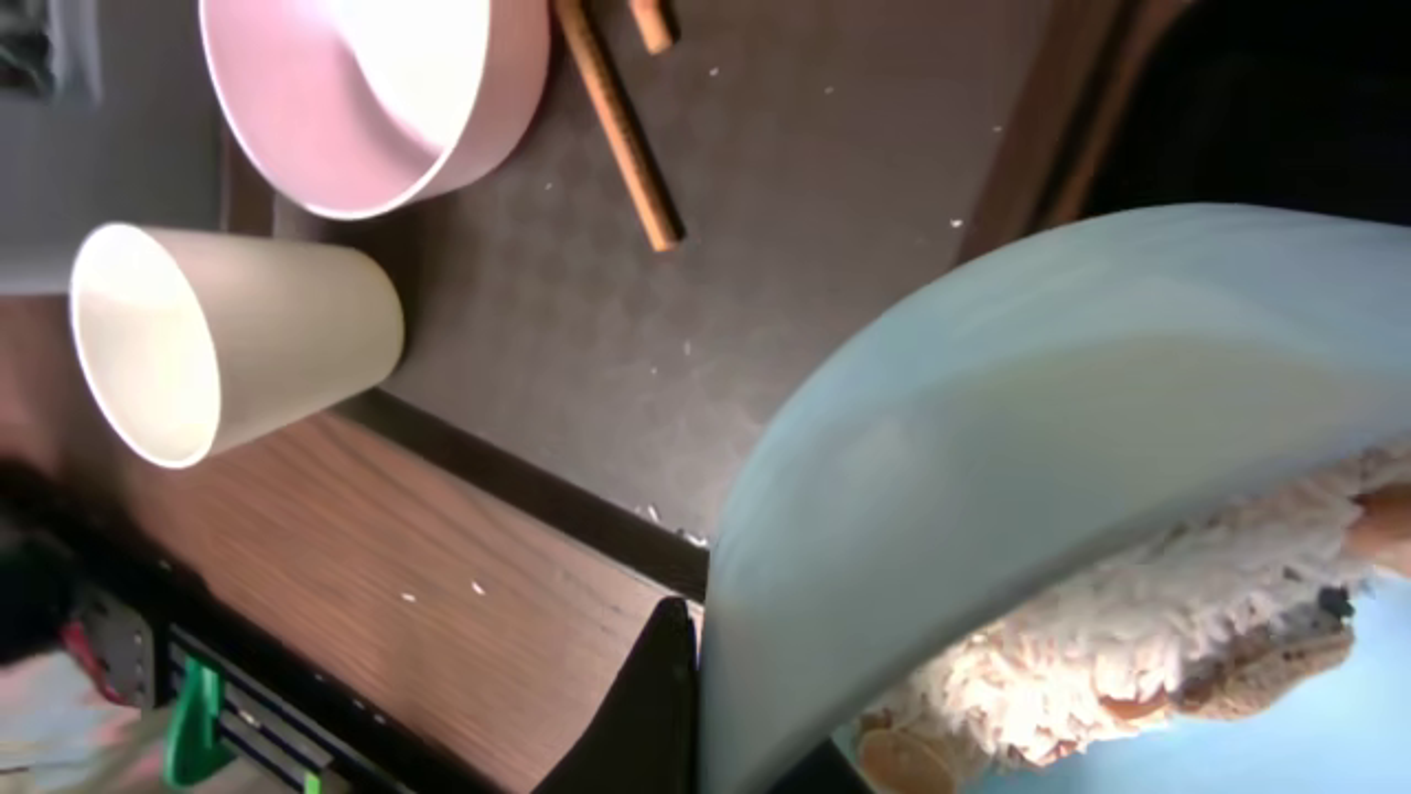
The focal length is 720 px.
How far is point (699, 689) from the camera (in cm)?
7.3
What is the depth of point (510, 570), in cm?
29.4
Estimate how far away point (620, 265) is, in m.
0.24
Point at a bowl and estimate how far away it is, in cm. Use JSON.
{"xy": [380, 91], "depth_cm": 25.7}
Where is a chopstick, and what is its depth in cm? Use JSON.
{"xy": [649, 199], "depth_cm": 22.4}
